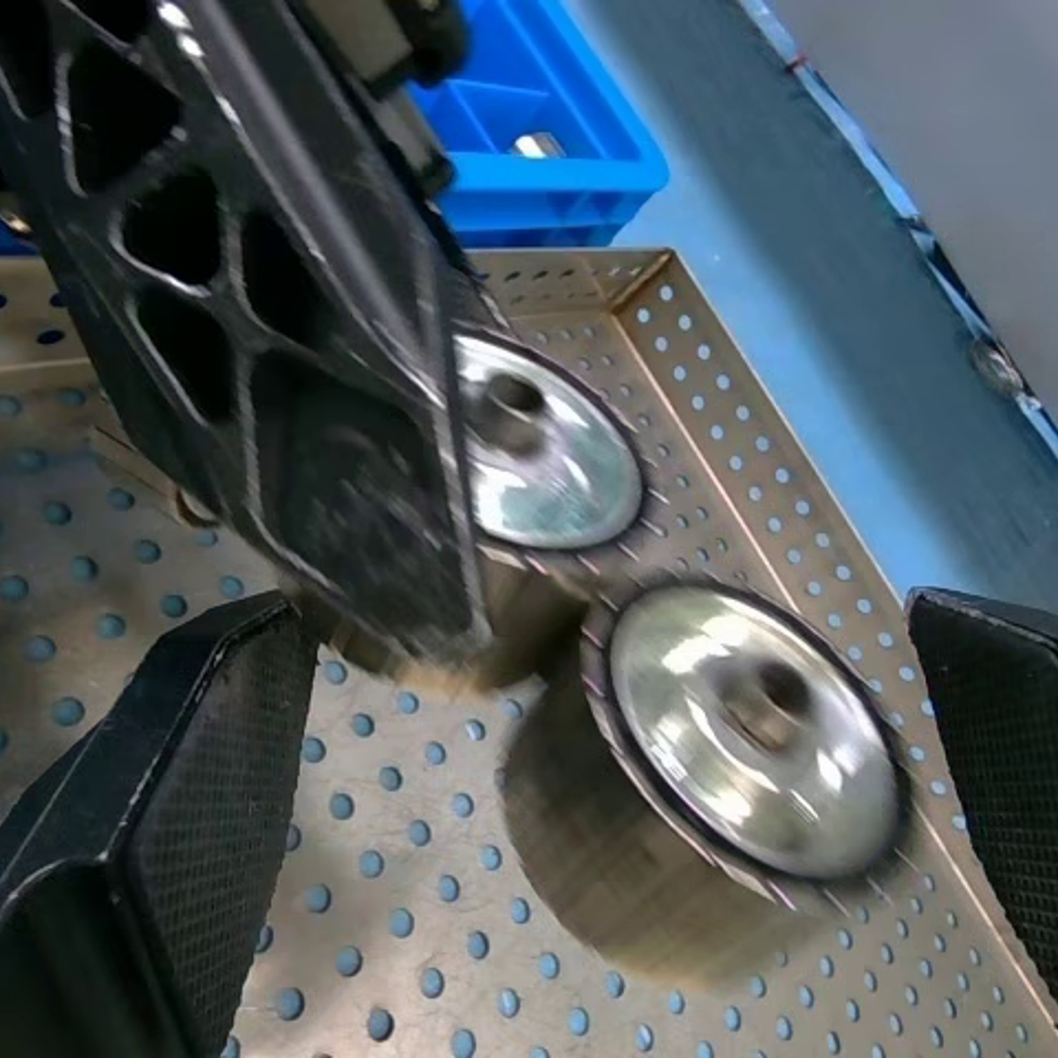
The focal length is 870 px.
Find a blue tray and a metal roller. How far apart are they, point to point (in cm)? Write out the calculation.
Blue tray: pixel (532, 78), depth ~ 34.7 cm
Metal roller: pixel (708, 794), depth ~ 8.2 cm
Difference across the image ~ 20.9 cm
Depth difference = 34.7 - 8.2 = 26.5 cm
Total distance = sqrt(difference across the image**2 + depth difference**2) = sqrt(20.9**2 + 26.5**2) = 33.7 cm
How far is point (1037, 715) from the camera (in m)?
0.076
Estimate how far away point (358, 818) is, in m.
0.201
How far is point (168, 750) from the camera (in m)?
0.065
